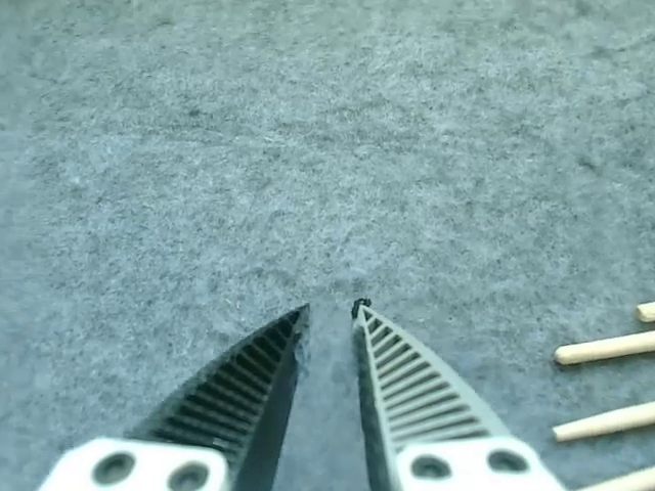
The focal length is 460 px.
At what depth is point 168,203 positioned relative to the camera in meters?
0.199

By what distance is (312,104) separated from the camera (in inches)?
8.04

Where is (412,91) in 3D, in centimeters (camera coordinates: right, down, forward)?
(3.7, -6.5, 19.8)

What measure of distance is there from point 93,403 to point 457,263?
14.4 centimetres

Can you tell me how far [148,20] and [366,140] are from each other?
14.2 centimetres

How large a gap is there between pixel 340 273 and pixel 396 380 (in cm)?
7.3

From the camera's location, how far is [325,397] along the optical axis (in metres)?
0.158

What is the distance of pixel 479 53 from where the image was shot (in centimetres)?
19.9

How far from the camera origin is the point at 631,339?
0.146 meters

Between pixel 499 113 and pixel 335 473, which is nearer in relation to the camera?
pixel 335 473

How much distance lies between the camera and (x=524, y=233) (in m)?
0.166

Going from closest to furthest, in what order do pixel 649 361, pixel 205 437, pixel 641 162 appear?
pixel 205 437 → pixel 649 361 → pixel 641 162

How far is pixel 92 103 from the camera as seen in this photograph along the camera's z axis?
22.8 cm

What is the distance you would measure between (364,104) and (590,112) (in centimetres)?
8.8

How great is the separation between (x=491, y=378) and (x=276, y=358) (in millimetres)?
78

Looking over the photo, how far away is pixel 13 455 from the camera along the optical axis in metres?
0.171

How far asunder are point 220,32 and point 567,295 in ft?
0.644

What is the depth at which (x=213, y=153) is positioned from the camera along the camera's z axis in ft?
0.669

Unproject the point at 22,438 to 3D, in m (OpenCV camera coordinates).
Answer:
(-0.114, 0.073, 0.173)

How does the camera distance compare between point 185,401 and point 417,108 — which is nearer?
point 185,401

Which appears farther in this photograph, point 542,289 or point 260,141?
point 260,141

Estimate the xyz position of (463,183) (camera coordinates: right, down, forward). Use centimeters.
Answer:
(5.2, -2.4, 17.8)

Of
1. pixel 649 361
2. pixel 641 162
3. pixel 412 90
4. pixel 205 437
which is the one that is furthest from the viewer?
pixel 412 90
